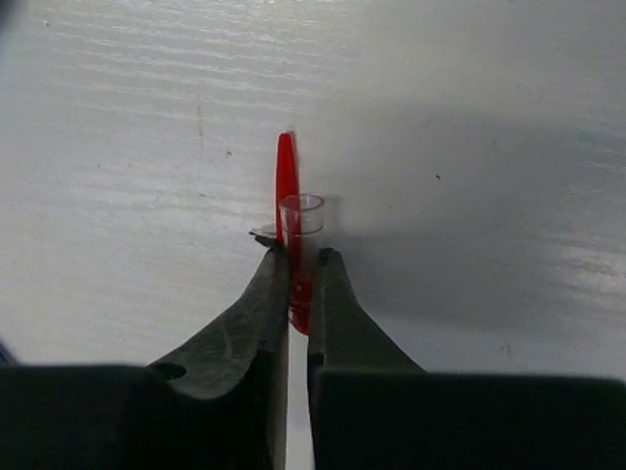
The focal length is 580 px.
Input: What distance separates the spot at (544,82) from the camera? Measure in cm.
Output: 12.4 centimetres
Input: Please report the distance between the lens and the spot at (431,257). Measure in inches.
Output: 5.8 inches
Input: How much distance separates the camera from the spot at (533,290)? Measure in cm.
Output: 14.5 centimetres
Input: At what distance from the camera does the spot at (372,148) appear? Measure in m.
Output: 0.137 metres
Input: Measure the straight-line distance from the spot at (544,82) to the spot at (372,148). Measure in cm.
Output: 4.1 centimetres
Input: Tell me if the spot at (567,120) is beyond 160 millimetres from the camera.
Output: no
